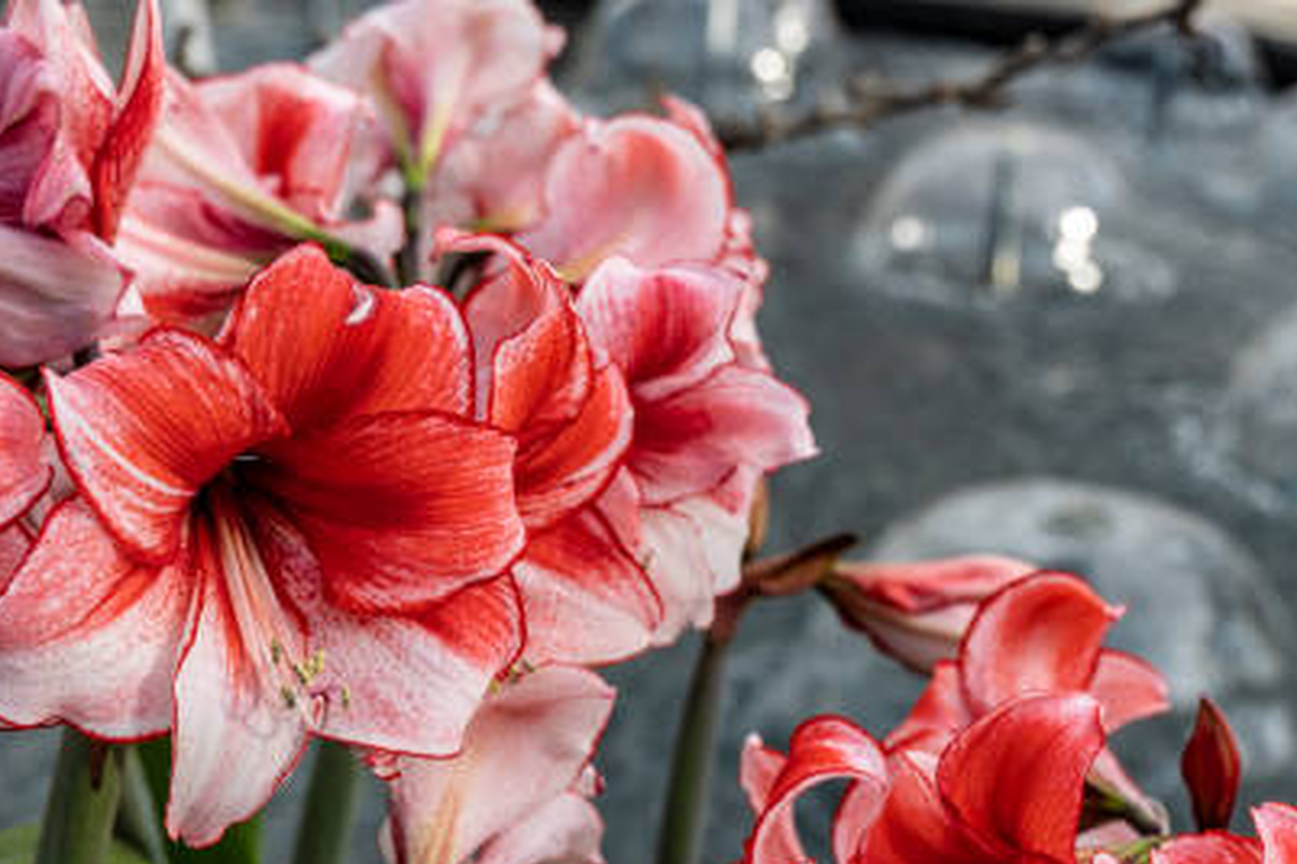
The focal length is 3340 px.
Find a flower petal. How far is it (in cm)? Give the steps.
Pixel: (234, 690)
Edges: (221, 836), (240, 529)
Span in the image = sqrt((240 - 221)^2 + (836 - 529)^2) = 308 px
Physical span ≈ 8.6 cm
Distance = focal length * physical span / span in the image = 3340 * 8.6 / 308 = 93.3 cm
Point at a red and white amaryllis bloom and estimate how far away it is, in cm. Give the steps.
Pixel: (266, 545)
Edges: (8, 720), (467, 357)
Span in the image = sqrt((467 - 8)^2 + (720 - 357)^2) = 585 px
Physical span ≈ 16.1 cm
Distance = focal length * physical span / span in the image = 3340 * 16.1 / 585 = 91.9 cm
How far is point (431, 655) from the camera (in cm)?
94.0
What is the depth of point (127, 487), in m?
0.903
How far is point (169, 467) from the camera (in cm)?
91.3
